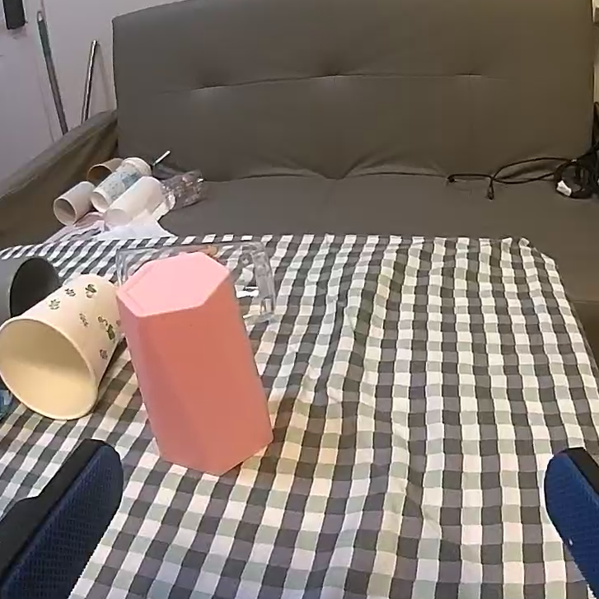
**How far is the pink hexagonal cup at <201, 387> from where the picture was taken in mm? Return JSON.**
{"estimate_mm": 220}

**What's the depth of the white paper cup at <49, 354> in this frame in mm? Return JSON.**
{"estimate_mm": 284}

**Can the hand, opened 20 mm, get around the pink hexagonal cup at <201, 387>? Return JSON.**
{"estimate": false}

